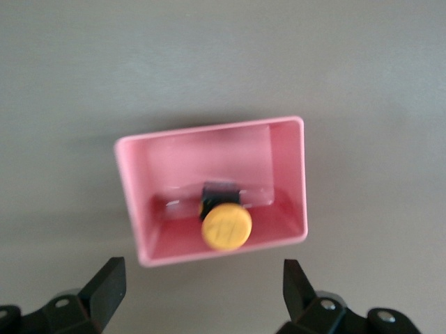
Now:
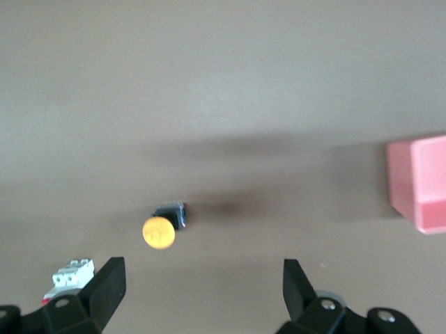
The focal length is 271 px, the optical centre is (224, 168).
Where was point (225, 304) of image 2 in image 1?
out of view
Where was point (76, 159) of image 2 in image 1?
out of view
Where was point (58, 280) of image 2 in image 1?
out of view
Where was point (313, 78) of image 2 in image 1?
[26, 38]
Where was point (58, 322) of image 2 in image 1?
on the gripper
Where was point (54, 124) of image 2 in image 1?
out of view
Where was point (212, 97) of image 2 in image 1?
out of view
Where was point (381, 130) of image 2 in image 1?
[136, 120]
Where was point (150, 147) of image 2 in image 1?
out of view
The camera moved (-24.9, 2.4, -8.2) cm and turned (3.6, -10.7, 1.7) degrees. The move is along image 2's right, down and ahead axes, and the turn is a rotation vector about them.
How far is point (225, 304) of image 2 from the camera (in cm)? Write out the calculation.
In image 1: out of view, so can't triangulate
Depth ≈ 41.6 cm
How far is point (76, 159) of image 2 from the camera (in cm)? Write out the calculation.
In image 1: out of view, so can't triangulate
Depth ≈ 39.1 cm
